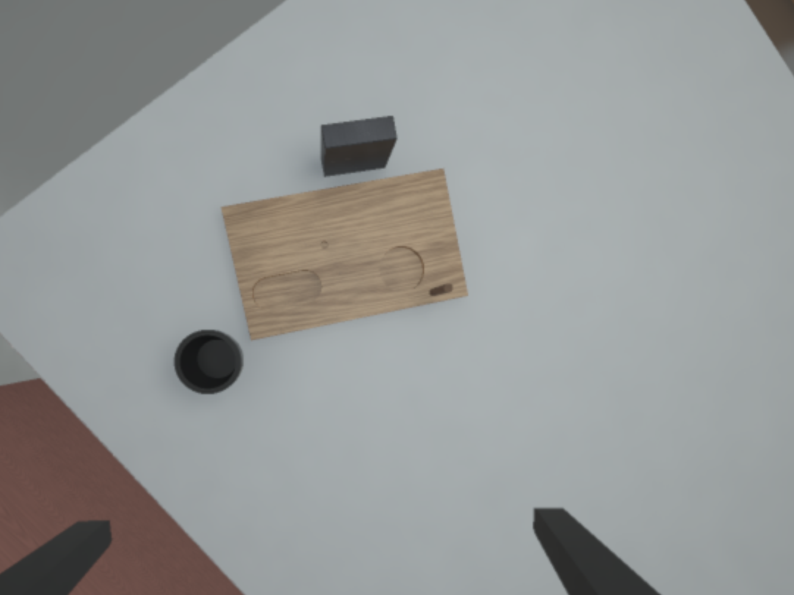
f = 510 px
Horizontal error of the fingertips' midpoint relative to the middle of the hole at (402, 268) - 0.122m
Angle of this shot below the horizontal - 81 degrees
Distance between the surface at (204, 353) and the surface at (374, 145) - 0.225m
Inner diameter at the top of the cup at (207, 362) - 0.043m
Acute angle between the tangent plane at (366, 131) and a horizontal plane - 0 degrees
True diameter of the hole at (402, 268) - 0.041m
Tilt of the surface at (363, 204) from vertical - 90 degrees
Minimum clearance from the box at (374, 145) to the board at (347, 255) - 0.011m
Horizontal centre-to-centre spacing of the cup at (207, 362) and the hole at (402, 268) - 0.180m
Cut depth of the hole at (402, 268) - 0.008m
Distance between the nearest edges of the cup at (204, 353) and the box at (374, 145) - 0.159m
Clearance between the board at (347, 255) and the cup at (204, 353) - 0.010m
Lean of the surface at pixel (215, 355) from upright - 90 degrees
